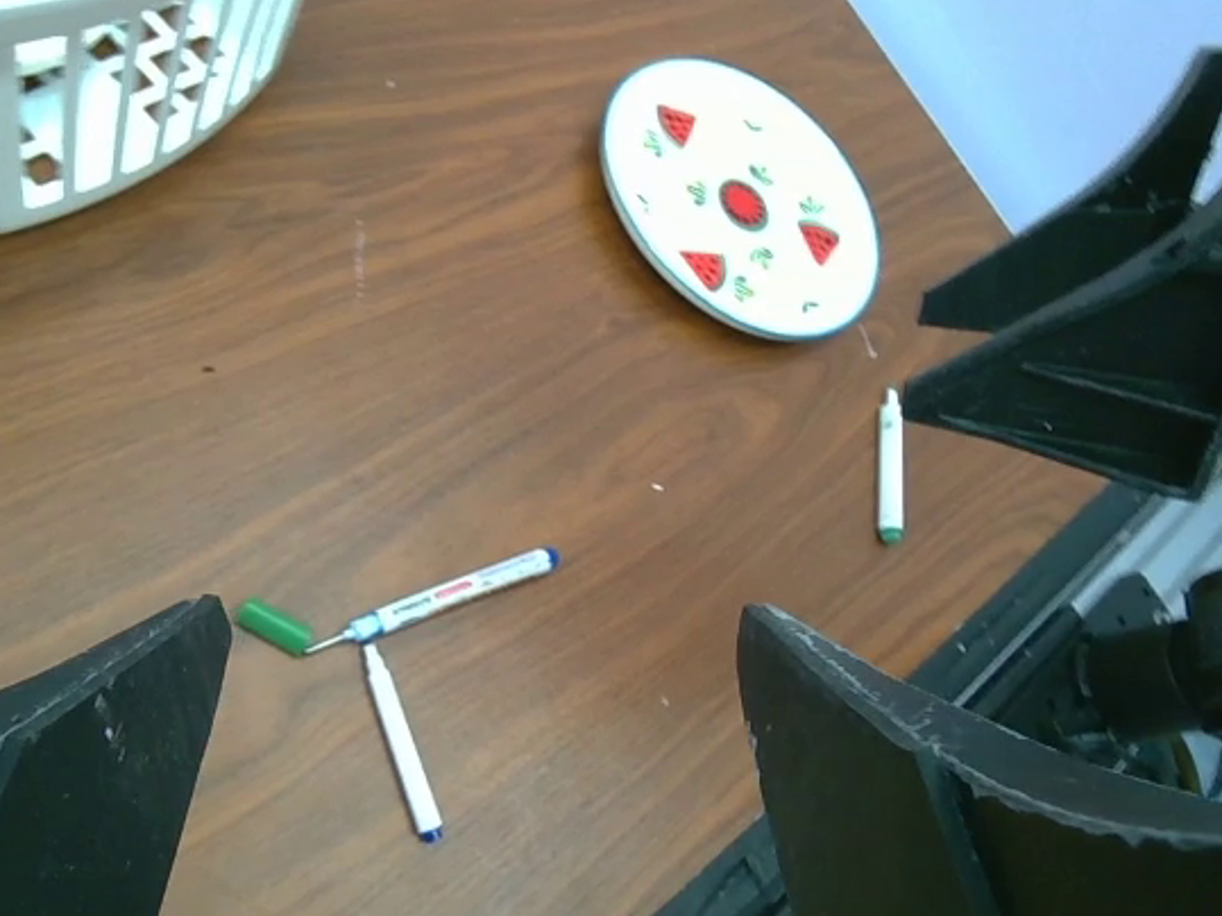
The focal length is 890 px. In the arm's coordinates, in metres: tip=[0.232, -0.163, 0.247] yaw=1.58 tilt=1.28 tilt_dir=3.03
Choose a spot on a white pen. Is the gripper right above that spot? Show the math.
White pen: at (379, 676)
Where the gripper would land: (278, 762)
Error right in the image ~ 0.036 m
Error up in the image ~ 0.036 m
Image right, in the arm's axes = (cos(yaw), sin(yaw)) = (cos(1.58), sin(1.58)) = (-0.009, 1.000)
Image up, in the arm's axes = (-sin(yaw), cos(yaw)) = (-1.000, -0.009)
Move = error right * image right + error up * image up = 0.036 * (-0.009, 1.000) + 0.036 * (-1.000, -0.009) = (-0.036, 0.036) m
New position = tip + move = (0.232, -0.163) + (-0.036, 0.036) = (0.196, -0.127) m
Distance to move = sqrt((-0.036)**2 + 0.036**2) = 0.051 m
Lined up (within 0.02 m)? 0.051 >= 0.02, so no
